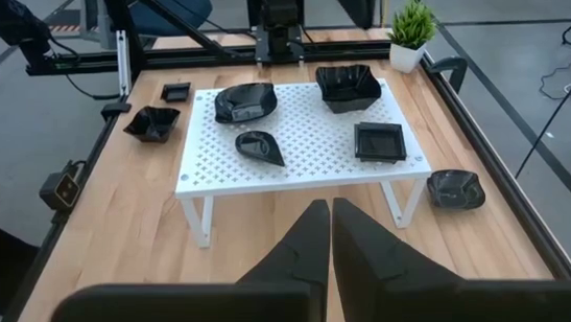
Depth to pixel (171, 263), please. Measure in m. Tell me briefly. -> About 0.490 m.
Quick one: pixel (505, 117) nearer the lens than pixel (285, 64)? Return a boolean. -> false
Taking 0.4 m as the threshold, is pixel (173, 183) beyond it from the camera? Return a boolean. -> true
